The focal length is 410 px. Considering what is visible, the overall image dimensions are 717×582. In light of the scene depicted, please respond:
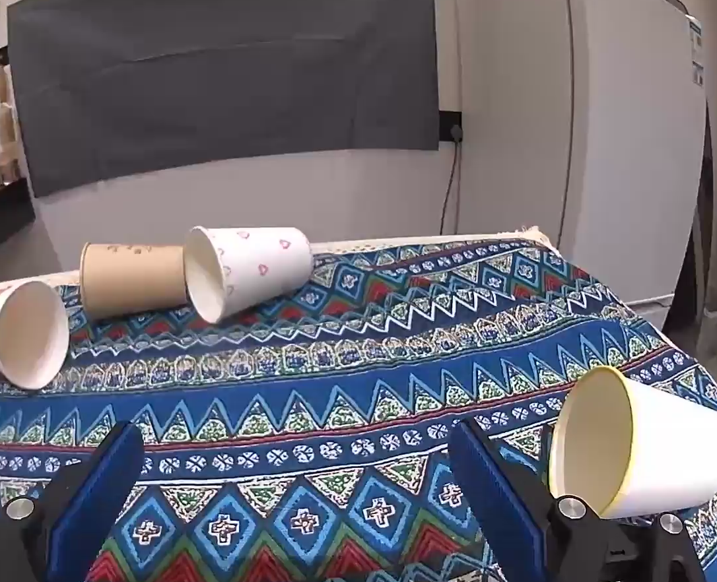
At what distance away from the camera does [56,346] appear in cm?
23.8

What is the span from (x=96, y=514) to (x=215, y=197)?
3.361 ft

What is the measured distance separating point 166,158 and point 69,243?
0.386 meters

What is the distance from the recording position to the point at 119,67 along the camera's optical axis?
30.11 inches

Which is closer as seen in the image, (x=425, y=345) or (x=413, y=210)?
(x=425, y=345)

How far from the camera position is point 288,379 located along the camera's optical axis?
249mm

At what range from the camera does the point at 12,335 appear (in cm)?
20.4

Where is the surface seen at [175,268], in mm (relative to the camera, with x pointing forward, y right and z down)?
(301, -144, -19)

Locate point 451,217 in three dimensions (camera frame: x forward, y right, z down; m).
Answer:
(1.171, 0.279, -0.216)

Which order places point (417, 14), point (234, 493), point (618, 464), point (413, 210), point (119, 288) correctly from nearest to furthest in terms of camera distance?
1. point (618, 464)
2. point (234, 493)
3. point (119, 288)
4. point (417, 14)
5. point (413, 210)

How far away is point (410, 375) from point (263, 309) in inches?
5.34

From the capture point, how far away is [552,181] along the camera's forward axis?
2.380 feet

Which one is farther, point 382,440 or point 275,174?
point 275,174

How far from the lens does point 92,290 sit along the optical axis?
0.883 ft

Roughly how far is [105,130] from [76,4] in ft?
1.238

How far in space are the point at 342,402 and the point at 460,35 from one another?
1.073 m

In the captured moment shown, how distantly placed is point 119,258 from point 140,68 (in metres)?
0.798

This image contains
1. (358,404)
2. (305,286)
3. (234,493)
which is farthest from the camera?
(305,286)

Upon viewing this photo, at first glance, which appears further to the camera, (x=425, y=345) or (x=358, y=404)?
(x=425, y=345)

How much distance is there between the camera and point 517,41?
719mm

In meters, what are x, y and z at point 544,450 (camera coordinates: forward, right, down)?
(0.197, 0.107, 0.085)

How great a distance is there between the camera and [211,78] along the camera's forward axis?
0.846 meters

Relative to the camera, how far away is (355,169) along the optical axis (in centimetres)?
105.1
